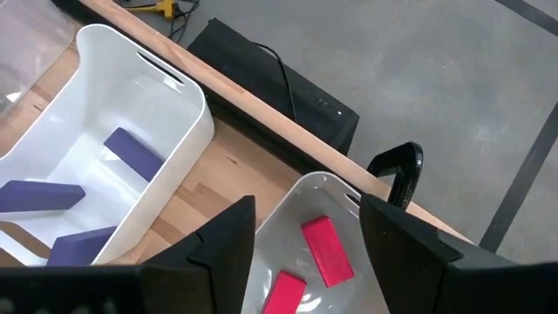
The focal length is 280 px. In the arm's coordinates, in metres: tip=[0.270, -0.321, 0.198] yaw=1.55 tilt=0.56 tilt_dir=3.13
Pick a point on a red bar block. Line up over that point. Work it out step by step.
Red bar block: at (318, 229)
Going straight down, the gripper lands at: (295, 212)
Error right in the picture ≈ 0.021 m
Error up in the picture ≈ -0.017 m
Picture right, in the arm's axes = (cos(yaw), sin(yaw)) = (cos(1.55), sin(1.55)) = (0.021, 1.000)
Picture up, in the arm's axes = (-sin(yaw), cos(yaw)) = (-1.000, 0.021)
Move = error right * picture right + error up * picture up = 0.021 * (0.021, 1.000) + (-0.017) * (-1.000, 0.021) = (0.017, 0.021) m
Target = tip + move = (0.270, -0.321) + (0.017, 0.021) = (0.287, -0.300) m
Length of the move = sqrt(0.017^2 + 0.021^2) = 0.027 m
Lined up to begin with (within 0.02 m)? 0.027 >= 0.02, so no
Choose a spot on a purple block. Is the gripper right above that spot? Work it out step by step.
Purple block: at (136, 155)
Going straight down, the gripper lands at: (295, 212)
Error right in the picture ≈ -0.168 m
Error up in the picture ≈ 0.058 m
Picture right, in the arm's axes = (cos(yaw), sin(yaw)) = (cos(1.55), sin(1.55)) = (0.021, 1.000)
Picture up, in the arm's axes = (-sin(yaw), cos(yaw)) = (-1.000, 0.021)
Move = error right * picture right + error up * picture up = -0.168 * (0.021, 1.000) + 0.058 * (-1.000, 0.021) = (-0.062, -0.167) m
Target = tip + move = (0.270, -0.321) + (-0.062, -0.167) = (0.208, -0.488) m
Length of the move = sqrt((-0.062)^2 + (-0.167)^2) = 0.178 m
Lined up (within 0.02 m)? 0.178 >= 0.02, so no
